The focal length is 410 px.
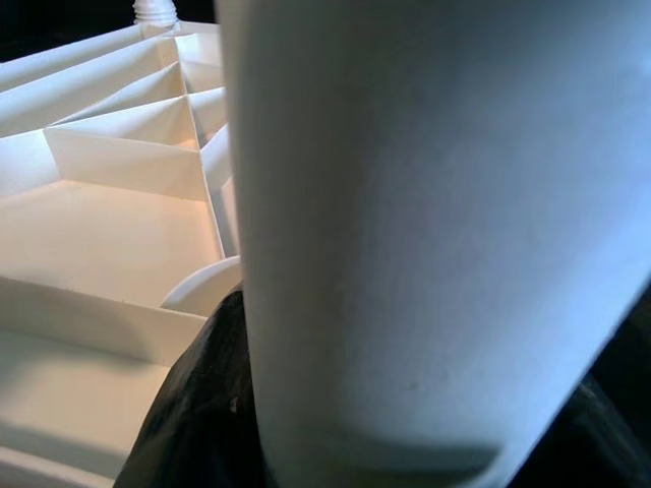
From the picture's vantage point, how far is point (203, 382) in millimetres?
60

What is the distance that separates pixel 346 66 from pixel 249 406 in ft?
0.155

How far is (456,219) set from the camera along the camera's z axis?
0.161ft

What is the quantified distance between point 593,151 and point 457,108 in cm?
1.6

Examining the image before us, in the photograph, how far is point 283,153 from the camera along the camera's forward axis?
1.95 inches

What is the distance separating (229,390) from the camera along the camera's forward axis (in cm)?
5.9

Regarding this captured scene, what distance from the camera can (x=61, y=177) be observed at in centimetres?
24.9

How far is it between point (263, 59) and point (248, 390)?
0.148 feet

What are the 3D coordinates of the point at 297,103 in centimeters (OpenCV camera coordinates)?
(-0.4, -1.5, 4.7)

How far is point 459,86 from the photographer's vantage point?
44 millimetres

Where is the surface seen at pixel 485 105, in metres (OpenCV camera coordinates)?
(0.017, -0.014, 0.045)

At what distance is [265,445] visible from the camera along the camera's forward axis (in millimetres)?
61

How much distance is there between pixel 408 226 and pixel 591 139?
2.2 cm

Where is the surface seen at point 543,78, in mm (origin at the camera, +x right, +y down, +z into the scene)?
(23, -17, 44)

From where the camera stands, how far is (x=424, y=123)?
0.045m

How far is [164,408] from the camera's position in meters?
0.060
